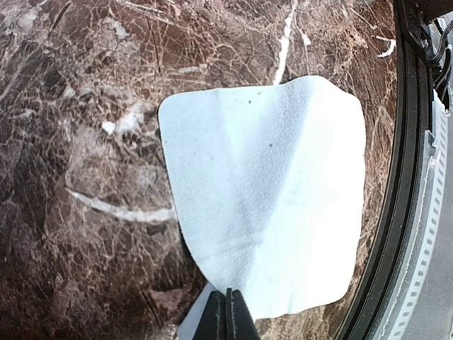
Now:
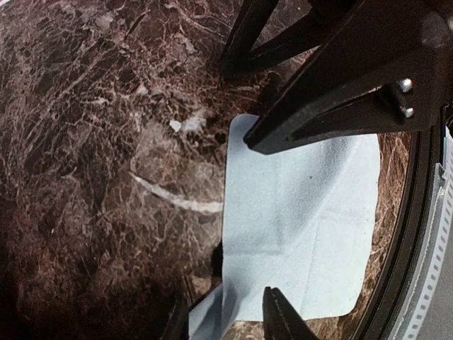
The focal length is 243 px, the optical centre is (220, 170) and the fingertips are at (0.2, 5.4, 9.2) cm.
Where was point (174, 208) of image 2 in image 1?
[118, 222]
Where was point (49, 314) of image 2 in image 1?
[21, 338]
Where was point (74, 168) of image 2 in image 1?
[12, 191]
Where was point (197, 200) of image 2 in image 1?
[143, 209]
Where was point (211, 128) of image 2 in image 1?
[150, 124]
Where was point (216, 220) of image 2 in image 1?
[168, 229]
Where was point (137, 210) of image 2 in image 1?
[80, 228]
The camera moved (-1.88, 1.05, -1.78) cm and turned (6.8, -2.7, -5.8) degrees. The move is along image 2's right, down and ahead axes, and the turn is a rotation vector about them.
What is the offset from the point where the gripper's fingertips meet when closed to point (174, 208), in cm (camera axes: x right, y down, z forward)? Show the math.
Match in image 1: (118, 222)
Lens distortion: too large to triangulate
Depth by eye ≈ 10.9 cm
Right of the camera = (x − centre x) × depth / focal length = (174 − 220) × 10.9 / 243 = -2.1 cm
Down from the camera = (y − centre y) × depth / focal length = (208 − 170) × 10.9 / 243 = 1.7 cm
From the fingertips = (right, down, depth) − fingertips = (-2.1, 1.7, 10.9) − (0.2, 5.4, 9.2) = (-2.3, -3.7, 1.7) cm
Between the fingers? no
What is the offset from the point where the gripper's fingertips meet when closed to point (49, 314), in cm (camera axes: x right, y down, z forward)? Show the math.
Match in image 1: (21, 338)
Lens distortion: too large to triangulate
Depth by eye ≈ 8.3 cm
Right of the camera ≈ -8.3 cm
Down from the camera ≈ 6.9 cm
From the fingertips = (right, down, depth) − fingertips = (-8.3, 6.9, 8.3) − (0.2, 5.4, 9.2) = (-8.5, 1.5, -0.9) cm
Between the fingers? no
